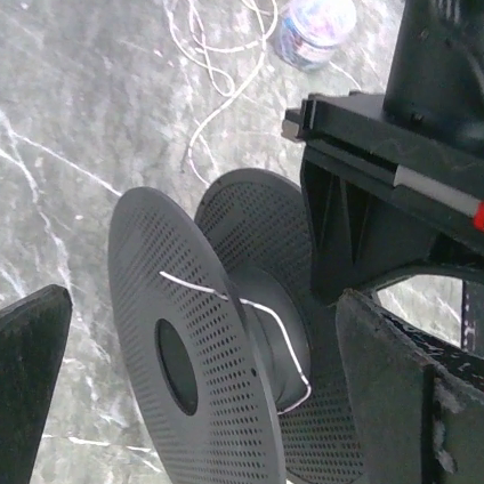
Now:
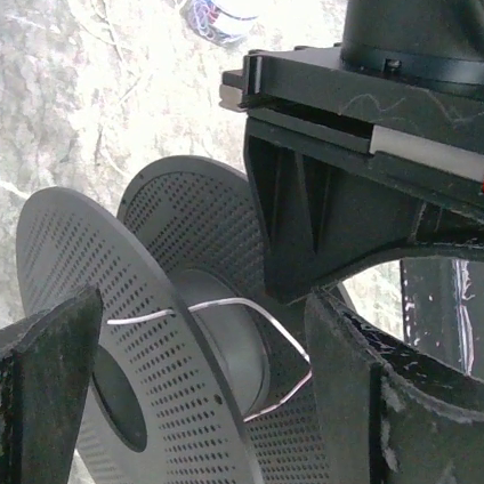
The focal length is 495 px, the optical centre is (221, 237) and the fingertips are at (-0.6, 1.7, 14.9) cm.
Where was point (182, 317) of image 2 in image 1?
[232, 303]
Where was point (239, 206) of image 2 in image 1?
[297, 217]
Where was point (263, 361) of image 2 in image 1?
[305, 353]
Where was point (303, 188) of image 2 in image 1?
[345, 208]
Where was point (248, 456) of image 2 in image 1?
[275, 432]
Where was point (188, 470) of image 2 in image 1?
[228, 439]
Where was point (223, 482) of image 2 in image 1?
[255, 453]
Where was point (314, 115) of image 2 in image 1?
[355, 150]
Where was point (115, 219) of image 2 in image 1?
[191, 219]
